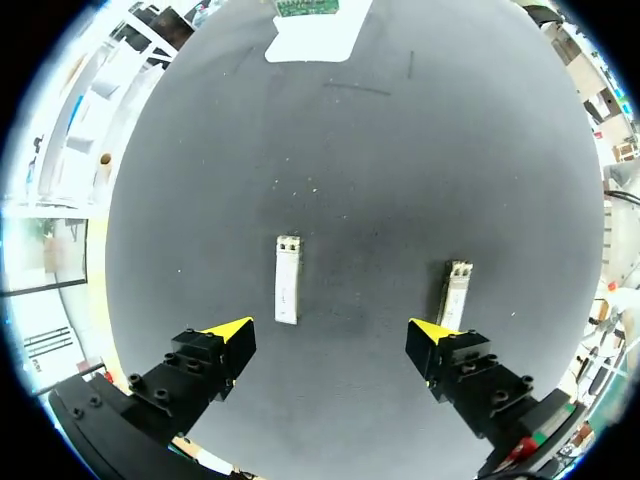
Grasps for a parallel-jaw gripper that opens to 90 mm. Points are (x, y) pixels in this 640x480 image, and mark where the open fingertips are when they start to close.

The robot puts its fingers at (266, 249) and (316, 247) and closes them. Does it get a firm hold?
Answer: Yes

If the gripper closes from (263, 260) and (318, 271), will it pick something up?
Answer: Yes

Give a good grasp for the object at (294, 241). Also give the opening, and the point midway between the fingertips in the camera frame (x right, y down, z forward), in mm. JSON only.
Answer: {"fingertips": [[263, 277], [317, 284]], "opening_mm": 37, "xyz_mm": [-27, 24, 135]}

